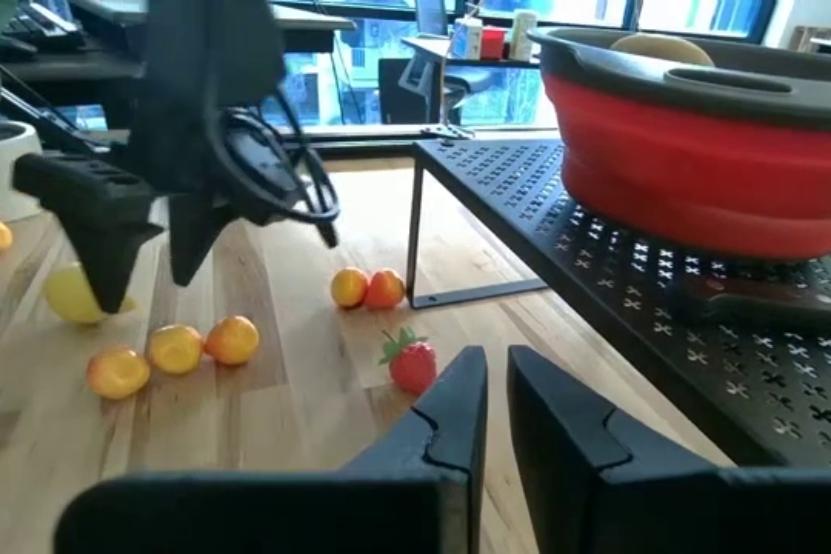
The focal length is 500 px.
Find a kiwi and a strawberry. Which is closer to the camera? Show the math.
Kiwi: at (673, 48), depth ≈ 25.2 cm
Strawberry: at (410, 354), depth ≈ 31.8 cm
Compare the depths: 25.2 < 31.8
Closer: kiwi
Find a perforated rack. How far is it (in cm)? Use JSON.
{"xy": [810, 400], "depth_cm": 14.4}
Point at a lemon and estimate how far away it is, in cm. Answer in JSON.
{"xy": [68, 293], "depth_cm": 33.9}
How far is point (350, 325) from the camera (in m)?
0.384
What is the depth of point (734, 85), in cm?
16.7
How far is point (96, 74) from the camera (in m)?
0.832
